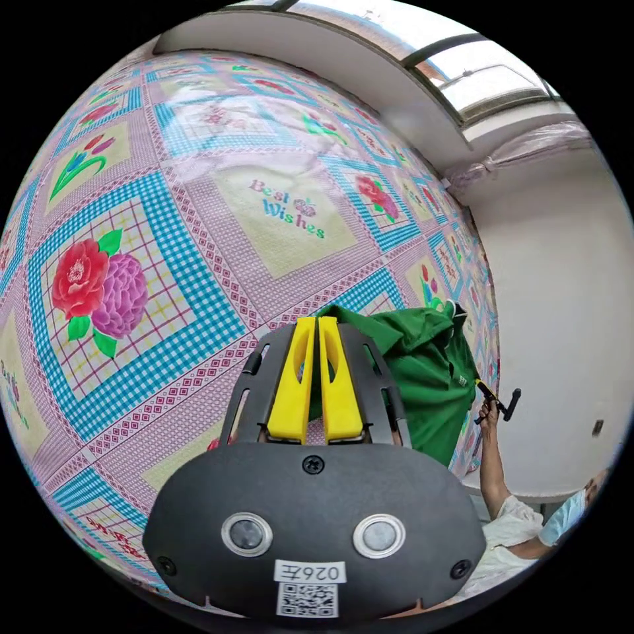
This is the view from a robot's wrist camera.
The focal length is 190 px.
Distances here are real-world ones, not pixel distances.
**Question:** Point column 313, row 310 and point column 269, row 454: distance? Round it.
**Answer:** 20 cm

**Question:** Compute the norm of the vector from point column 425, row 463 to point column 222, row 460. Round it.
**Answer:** 7 cm

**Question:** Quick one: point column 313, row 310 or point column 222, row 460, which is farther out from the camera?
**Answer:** point column 313, row 310

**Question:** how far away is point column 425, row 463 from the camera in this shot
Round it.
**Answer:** 4 cm

